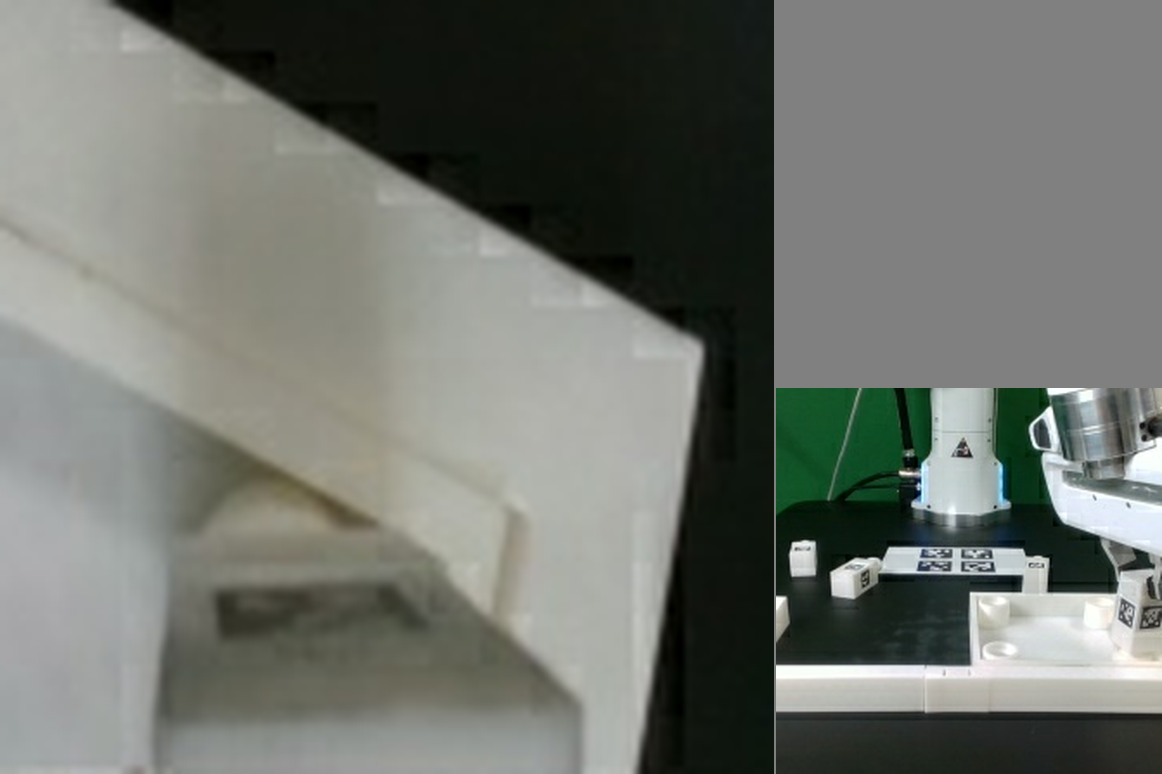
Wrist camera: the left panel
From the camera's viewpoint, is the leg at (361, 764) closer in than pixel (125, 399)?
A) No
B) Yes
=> B) Yes
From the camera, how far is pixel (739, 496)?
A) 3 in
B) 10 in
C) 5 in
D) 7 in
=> D) 7 in
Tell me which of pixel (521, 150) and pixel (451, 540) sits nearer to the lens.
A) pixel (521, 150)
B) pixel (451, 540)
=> B) pixel (451, 540)
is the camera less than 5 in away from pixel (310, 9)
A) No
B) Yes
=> A) No
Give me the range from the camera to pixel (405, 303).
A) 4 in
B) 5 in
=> B) 5 in
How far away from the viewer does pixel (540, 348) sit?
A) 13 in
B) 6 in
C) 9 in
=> B) 6 in
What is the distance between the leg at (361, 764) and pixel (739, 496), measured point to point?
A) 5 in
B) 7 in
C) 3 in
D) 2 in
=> A) 5 in
